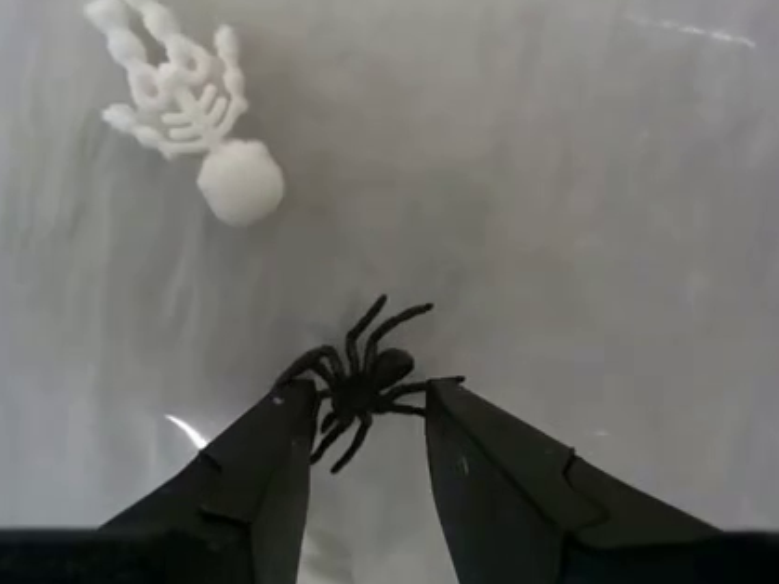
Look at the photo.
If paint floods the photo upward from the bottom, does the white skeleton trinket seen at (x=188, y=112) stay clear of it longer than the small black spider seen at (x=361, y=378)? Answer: Yes
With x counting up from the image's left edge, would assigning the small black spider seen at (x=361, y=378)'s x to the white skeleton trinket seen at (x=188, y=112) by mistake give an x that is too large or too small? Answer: Too large
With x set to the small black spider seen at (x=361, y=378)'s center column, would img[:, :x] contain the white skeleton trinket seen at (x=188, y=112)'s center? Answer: Yes
